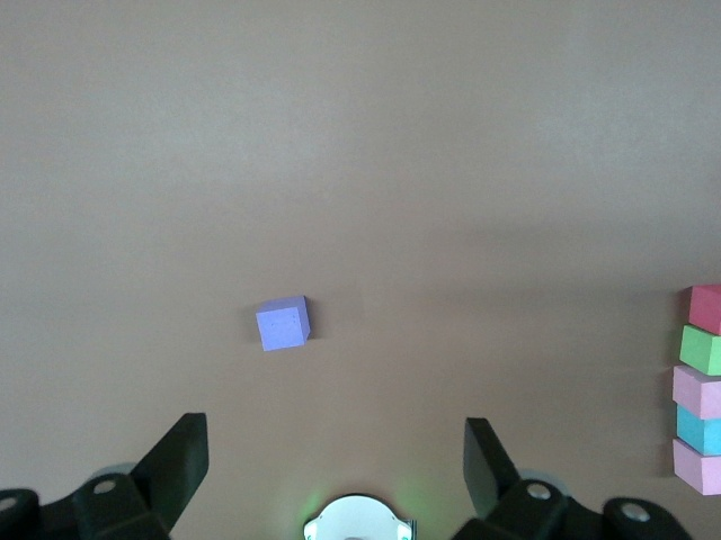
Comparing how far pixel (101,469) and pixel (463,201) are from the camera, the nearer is pixel (463,201).
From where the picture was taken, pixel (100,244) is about 66.4 centimetres away.
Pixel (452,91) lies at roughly 60.1 centimetres from the camera.
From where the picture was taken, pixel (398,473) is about 74.3 centimetres away.
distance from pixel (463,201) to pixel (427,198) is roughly 5.3 centimetres
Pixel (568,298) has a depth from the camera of 66.4 centimetres.
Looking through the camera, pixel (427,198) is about 63.6 centimetres away.
